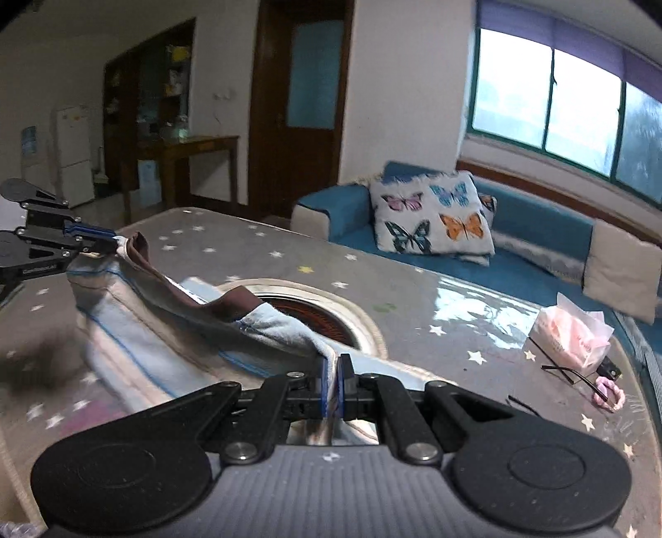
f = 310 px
Operator: how far away is the surface at <322, 149> from the camera in this shot
Use a full sentence.
Robot: The distance between the lens and the surface at <322, 149> is 228.1 centimeters.
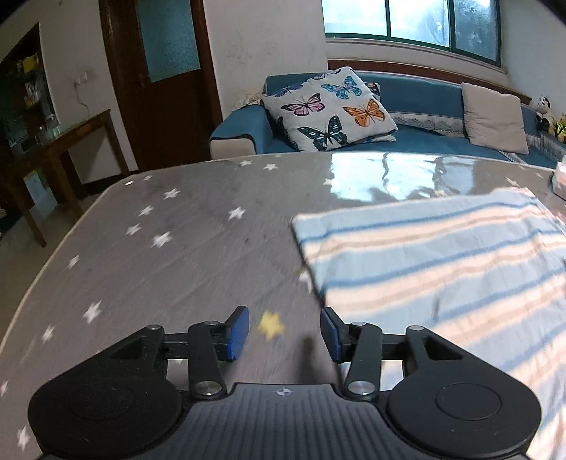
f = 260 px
Operator: how far away is the surface at <301, 359> from the camera in this shot
Use a full sentence.
Robot: The distance between the lens and the surface at <301, 359> is 18.1 centimeters.
